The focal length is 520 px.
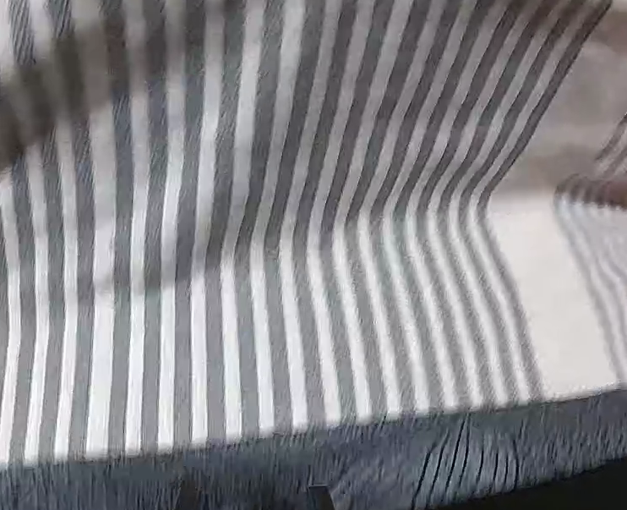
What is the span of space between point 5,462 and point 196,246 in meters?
0.118

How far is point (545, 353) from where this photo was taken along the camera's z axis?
0.233 meters

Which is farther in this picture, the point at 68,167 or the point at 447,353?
the point at 447,353

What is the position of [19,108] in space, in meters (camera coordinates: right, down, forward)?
(-0.101, -0.058, 0.159)

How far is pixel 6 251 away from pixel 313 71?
0.142 meters

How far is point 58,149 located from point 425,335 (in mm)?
172

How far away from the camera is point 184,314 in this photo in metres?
0.211

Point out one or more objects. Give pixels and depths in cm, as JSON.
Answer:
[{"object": "striped bedding", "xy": [166, 215], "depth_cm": 20.0}]

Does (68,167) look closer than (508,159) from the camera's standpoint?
Yes

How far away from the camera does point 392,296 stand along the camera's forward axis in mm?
234

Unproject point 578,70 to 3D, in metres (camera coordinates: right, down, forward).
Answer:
(0.121, -0.090, 0.206)

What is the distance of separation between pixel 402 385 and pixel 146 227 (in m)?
0.124

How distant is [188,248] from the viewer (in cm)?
20.9

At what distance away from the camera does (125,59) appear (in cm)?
16.2

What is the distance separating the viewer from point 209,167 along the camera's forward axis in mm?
194

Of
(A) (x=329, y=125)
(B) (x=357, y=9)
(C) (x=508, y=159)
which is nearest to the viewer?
(B) (x=357, y=9)

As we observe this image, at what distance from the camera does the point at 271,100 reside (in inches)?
7.26

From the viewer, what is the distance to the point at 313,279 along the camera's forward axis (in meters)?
0.231
